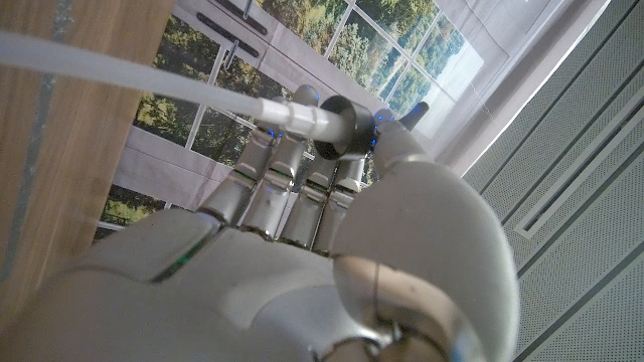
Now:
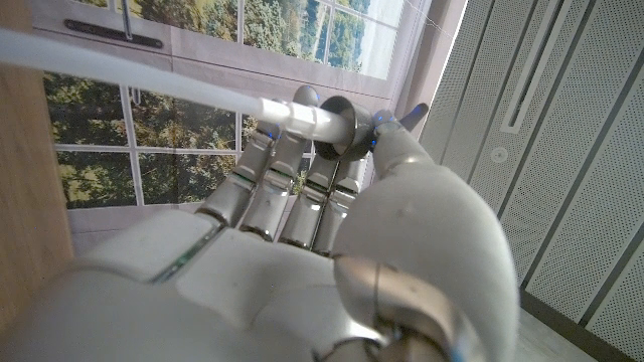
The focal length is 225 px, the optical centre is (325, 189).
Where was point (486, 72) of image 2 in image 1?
[518, 172]
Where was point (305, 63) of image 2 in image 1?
[369, 96]
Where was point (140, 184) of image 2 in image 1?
[196, 131]
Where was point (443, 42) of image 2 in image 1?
[491, 130]
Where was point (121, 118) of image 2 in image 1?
[208, 73]
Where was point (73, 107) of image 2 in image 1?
[178, 49]
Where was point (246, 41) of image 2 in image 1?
[330, 58]
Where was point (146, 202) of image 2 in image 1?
[193, 148]
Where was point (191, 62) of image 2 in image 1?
[281, 55]
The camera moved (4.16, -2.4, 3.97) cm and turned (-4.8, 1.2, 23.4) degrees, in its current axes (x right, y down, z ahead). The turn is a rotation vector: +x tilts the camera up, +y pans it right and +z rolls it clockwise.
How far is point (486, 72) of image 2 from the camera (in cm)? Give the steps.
Match in image 1: (518, 172)
Lens distortion: small, but non-square pixels can throw off triangulation
Estimated depth ~ 117.0 cm
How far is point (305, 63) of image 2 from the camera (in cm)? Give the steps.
Match in image 1: (369, 96)
Lens distortion: small, but non-square pixels can throw off triangulation
Estimated depth ~ 52.9 cm
